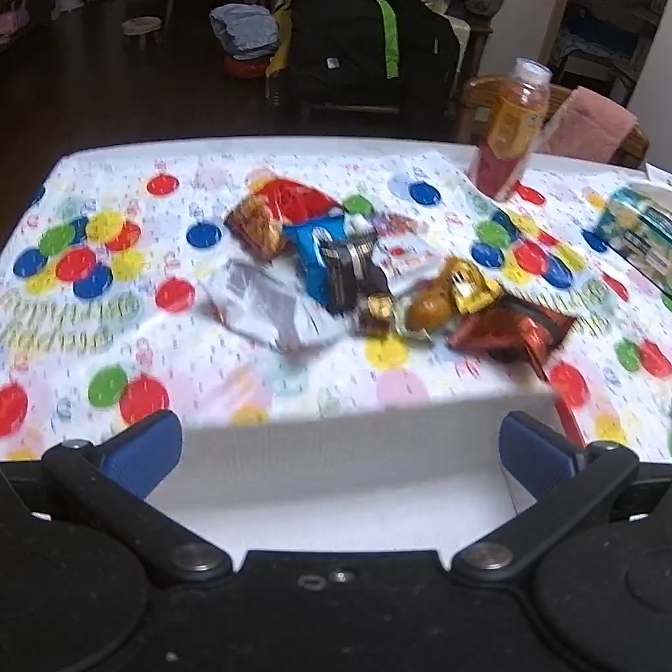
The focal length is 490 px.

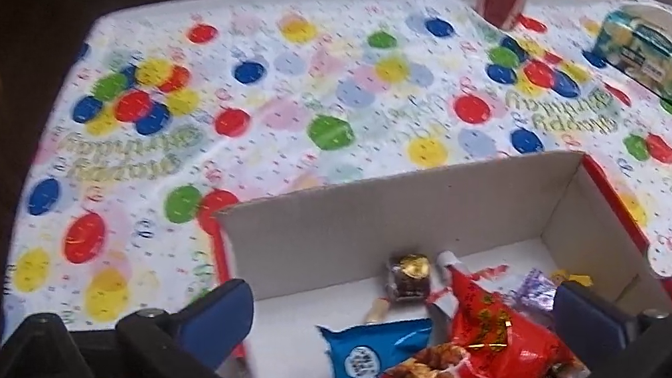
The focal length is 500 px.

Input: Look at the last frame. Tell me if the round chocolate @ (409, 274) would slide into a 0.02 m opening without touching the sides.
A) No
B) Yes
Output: A) No
